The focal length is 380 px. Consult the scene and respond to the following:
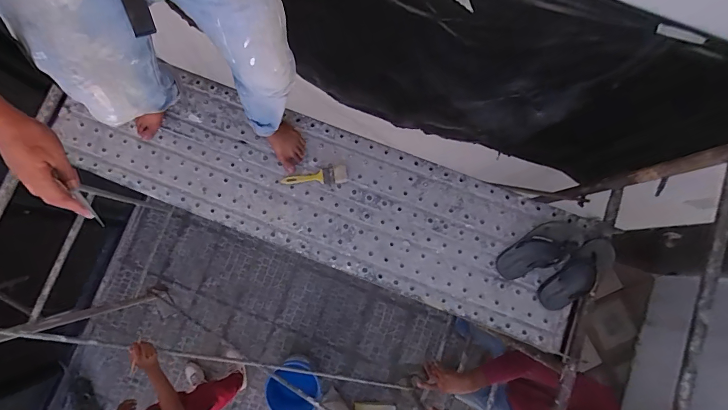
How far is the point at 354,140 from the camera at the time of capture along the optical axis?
1.19m

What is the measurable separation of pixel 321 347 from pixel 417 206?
1835mm

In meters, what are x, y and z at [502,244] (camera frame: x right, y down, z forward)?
(0.418, 0.121, 1.185)

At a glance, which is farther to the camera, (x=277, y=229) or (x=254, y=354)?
(x=254, y=354)

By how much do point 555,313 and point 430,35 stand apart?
878 mm

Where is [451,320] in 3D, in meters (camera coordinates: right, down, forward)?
(0.580, 0.772, 2.592)

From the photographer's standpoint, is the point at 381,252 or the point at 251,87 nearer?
the point at 251,87

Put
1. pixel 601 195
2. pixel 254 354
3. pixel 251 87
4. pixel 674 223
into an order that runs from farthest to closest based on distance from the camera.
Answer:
1. pixel 254 354
2. pixel 674 223
3. pixel 601 195
4. pixel 251 87

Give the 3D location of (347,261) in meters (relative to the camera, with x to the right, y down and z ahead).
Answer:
(-0.052, 0.172, 1.141)

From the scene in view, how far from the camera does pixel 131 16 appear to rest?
492mm

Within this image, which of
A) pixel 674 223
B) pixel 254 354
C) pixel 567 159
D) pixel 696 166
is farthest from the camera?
pixel 254 354

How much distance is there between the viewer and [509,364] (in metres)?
1.38

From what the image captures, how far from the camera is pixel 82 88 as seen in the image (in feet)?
1.97

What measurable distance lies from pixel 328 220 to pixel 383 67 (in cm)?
55.3

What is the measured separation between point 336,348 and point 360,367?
211 mm

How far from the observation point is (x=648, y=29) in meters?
0.84

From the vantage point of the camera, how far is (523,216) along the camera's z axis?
3.907ft

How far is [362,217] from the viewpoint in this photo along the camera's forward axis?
1163 millimetres

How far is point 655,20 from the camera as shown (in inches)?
32.31

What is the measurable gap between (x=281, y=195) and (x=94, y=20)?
699mm

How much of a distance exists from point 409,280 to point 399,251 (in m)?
0.09

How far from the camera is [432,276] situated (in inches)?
45.41

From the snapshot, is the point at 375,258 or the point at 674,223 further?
the point at 674,223
